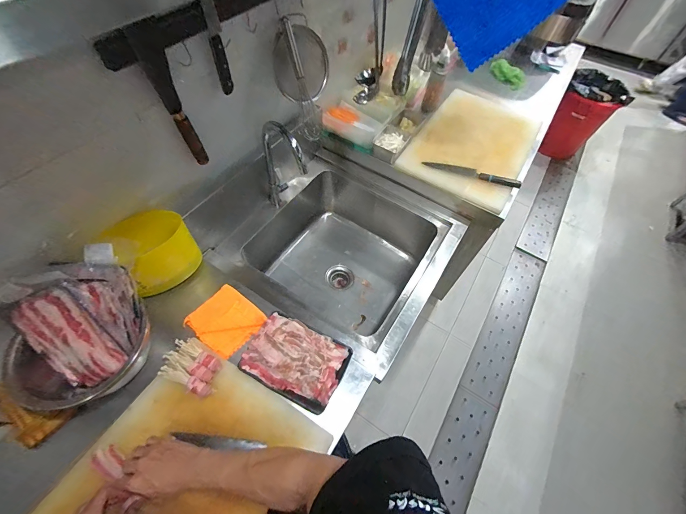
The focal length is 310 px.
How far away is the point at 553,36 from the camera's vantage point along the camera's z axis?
151.8 cm

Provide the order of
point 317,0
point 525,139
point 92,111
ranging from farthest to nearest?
point 525,139, point 317,0, point 92,111

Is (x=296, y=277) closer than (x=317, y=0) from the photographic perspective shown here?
No

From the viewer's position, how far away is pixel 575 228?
199.2 centimetres

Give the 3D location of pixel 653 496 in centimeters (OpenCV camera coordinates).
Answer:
(127.2, 98.1, 126.8)

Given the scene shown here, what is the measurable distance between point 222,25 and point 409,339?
4.595 ft

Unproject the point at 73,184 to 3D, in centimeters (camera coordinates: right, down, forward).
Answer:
(-56.7, -15.2, 65.2)

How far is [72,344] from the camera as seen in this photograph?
1.987 ft

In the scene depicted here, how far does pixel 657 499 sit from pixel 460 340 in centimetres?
93.4

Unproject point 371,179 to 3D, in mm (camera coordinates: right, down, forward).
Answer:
(108, -295, 1178)

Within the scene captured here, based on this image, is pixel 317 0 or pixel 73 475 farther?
pixel 317 0

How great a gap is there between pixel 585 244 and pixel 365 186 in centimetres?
164.2

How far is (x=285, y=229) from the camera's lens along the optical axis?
3.922ft

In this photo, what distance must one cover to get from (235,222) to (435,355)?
1.121 m

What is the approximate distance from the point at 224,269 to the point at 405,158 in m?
0.714

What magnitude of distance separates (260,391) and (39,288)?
1.498 ft

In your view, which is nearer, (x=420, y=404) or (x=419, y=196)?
(x=419, y=196)

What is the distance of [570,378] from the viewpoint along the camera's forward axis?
1486 mm

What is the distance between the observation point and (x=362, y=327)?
43.52 inches

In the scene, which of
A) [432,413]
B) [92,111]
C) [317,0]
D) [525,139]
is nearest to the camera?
[92,111]

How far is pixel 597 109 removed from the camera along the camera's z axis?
81.15 inches

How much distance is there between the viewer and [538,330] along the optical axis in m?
1.585

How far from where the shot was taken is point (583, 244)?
195.9 cm
